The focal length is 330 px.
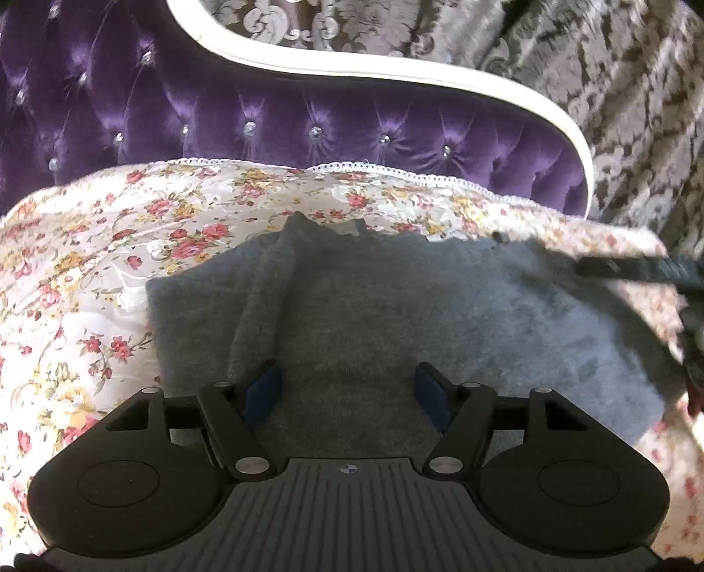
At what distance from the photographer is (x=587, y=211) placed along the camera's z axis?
562 mm

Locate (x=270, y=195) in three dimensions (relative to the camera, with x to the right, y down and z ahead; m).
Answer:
(-0.076, -0.097, 0.305)

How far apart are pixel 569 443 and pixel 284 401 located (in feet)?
0.365

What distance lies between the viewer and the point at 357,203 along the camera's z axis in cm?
32.5

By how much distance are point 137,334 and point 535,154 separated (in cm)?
57.8

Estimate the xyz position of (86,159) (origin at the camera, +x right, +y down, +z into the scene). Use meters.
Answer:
(-0.348, -0.180, 0.305)

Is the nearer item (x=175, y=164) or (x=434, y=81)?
(x=175, y=164)

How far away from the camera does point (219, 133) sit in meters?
0.371

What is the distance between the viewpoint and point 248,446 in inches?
2.59

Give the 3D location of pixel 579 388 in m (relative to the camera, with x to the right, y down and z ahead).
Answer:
(0.144, 0.059, 0.160)

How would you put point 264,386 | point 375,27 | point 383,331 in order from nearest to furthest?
point 264,386
point 383,331
point 375,27

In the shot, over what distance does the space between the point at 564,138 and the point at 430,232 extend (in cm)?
40.2

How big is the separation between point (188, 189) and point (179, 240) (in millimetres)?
79

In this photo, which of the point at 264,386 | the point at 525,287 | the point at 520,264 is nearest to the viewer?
the point at 264,386

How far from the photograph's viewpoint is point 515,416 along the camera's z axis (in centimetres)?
8.3

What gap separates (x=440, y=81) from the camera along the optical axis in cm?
39.1

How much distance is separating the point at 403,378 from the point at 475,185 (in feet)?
1.312

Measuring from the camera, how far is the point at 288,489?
0.052 meters

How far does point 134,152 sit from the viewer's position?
33.7cm

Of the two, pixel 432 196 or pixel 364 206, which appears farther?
pixel 432 196

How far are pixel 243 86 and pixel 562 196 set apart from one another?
56.6cm

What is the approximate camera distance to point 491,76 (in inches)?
15.41

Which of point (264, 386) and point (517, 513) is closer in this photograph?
point (517, 513)
